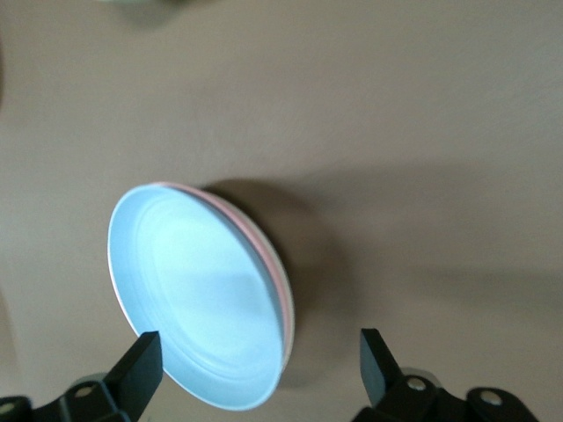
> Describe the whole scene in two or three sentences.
A light blue plate sits on top of a pinkish one against a plain beige-grey surface, casting a dark shadow to the right. Two black gripper fingers with visible screws reach in from the bottom corners. A sliver of something pale green shows at the top edge.
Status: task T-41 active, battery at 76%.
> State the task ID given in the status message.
The task ID is T-41.
> Pick the farther one: pixel (35, 191) or the blue plate located at (198, 308).
Pixel (35, 191)
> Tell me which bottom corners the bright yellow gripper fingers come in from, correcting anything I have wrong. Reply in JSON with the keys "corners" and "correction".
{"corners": ["bottom left", "bottom right"], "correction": "The gripper fingers are black, not bright yellow."}
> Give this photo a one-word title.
Plates
